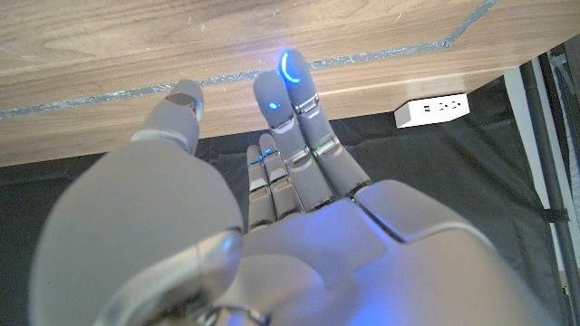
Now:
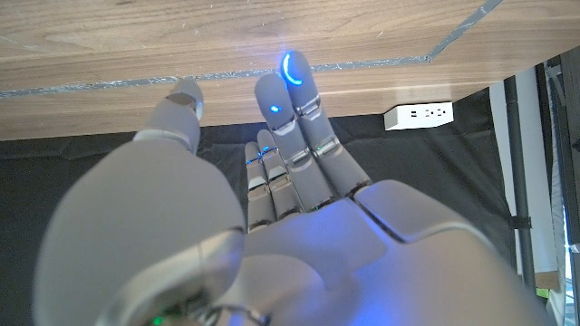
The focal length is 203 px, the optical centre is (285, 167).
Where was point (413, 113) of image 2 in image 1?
[426, 108]
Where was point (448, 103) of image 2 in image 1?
[462, 95]
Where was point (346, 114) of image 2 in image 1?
[356, 114]
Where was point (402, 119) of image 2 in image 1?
[415, 114]
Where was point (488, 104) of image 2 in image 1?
[505, 92]
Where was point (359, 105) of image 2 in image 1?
[369, 103]
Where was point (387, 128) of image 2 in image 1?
[399, 125]
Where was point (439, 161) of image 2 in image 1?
[457, 156]
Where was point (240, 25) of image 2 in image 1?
[250, 16]
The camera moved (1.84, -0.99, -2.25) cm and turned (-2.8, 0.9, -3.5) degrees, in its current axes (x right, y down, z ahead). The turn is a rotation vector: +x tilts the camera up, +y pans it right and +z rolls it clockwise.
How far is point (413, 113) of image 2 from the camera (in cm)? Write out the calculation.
Same point in image 1: (426, 108)
Lens distortion: small
Corrected for the turn = (426, 108) rotated by (2.8, -0.9, 3.5) degrees = (427, 107)
Shift in x = 427 - 413 = 14 px
Pixels from centre = 427 - 285 = 142 px
Depth = (focal length × move right - pixels from centre × move ahead) / shift = (203 × 1.84 - 142 × (-2.25)) / 14 = (373.52 - (-319.5)) / 14 = 693.02 / 14 = 49.5 cm
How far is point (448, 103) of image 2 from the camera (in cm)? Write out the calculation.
Same point in image 1: (462, 95)
Lens distortion: small
Corrected for the turn = (462, 95) rotated by (2.8, -0.9, 3.5) degrees = (464, 96)
Shift in x = 464 - 448 = 16 px
Pixels from centre = 464 - 285 = 179 px
Depth = (focal length × move right - pixels from centre × move ahead) / shift = (203 × 1.84 - 179 × (-2.25)) / 16 = (373.52 - (-402.75)) / 16 = 776.27 / 16 = 48.5 cm
